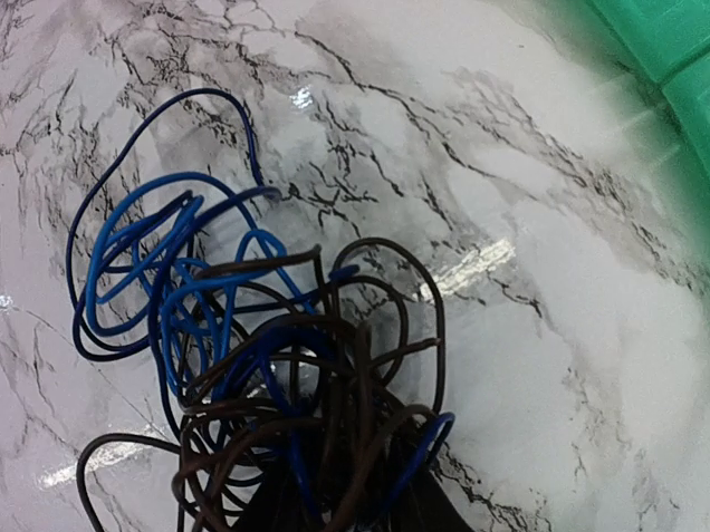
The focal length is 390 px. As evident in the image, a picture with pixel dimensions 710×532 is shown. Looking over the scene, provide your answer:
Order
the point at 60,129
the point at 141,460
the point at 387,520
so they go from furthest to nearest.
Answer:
the point at 60,129 > the point at 141,460 > the point at 387,520

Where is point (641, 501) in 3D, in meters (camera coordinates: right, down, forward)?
(0.094, 0.077, 0.085)

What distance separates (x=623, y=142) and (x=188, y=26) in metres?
0.170

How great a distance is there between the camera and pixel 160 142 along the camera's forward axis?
117mm

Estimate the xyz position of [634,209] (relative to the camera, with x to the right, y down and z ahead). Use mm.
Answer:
(90, -18, 100)

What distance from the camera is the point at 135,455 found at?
10.1cm

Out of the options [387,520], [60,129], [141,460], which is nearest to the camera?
[387,520]

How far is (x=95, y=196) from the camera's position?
11.7 cm

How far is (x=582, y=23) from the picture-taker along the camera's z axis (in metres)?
0.112

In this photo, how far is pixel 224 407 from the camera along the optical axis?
75 mm

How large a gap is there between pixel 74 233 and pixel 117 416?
0.068m

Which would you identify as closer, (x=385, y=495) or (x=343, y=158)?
(x=385, y=495)

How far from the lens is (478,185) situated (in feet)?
0.347

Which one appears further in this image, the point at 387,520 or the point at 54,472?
the point at 54,472

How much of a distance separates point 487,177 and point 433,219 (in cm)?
2.1

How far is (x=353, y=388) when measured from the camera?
0.078 metres

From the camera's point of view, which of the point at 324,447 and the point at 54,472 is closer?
the point at 324,447

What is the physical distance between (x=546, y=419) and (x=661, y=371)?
1.73 inches

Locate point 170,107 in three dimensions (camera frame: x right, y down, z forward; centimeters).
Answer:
(-6.6, -5.7, 11.9)

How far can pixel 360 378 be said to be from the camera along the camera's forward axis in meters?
0.075

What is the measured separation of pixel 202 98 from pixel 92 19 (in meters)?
0.106

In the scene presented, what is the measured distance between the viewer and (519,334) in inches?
3.88

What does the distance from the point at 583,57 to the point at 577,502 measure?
0.150 meters
